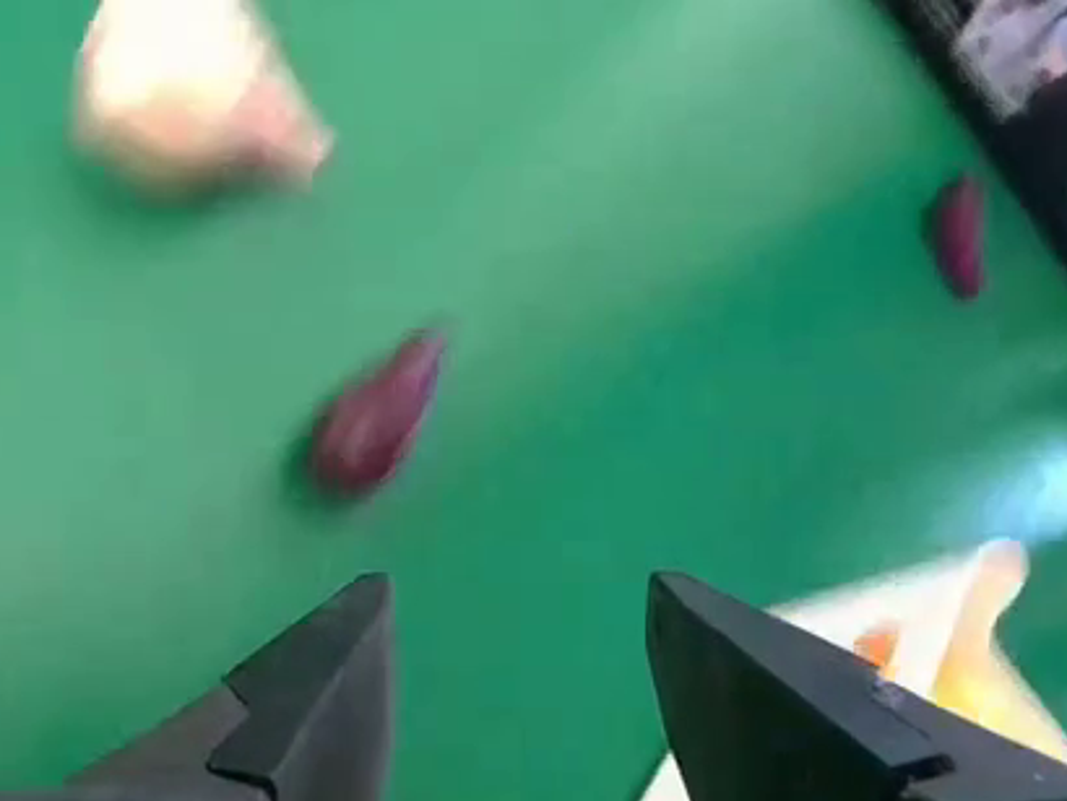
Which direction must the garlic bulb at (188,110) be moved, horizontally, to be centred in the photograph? right
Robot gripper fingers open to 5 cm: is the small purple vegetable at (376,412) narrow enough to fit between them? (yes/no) yes
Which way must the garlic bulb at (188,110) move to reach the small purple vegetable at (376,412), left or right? right
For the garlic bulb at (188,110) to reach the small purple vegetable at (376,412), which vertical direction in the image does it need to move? down
